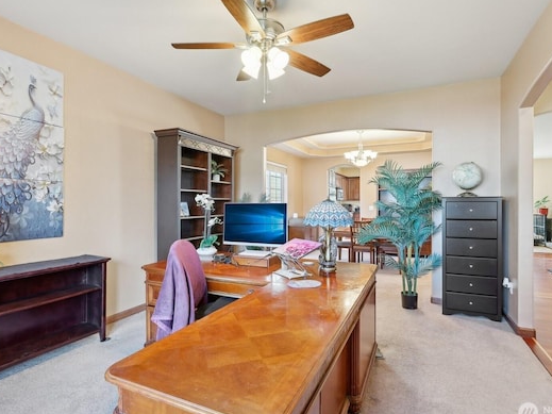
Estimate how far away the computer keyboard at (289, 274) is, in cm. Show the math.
Opposite edges: (274, 274), (310, 274)
Real size: about 23.1 cm
Size in pixels = 310 - 274 = 36 px
Focal length: about 300 px
Depth = focal length * real size / size in pixels = 300 * 23.1 / 36 = 192.5 cm
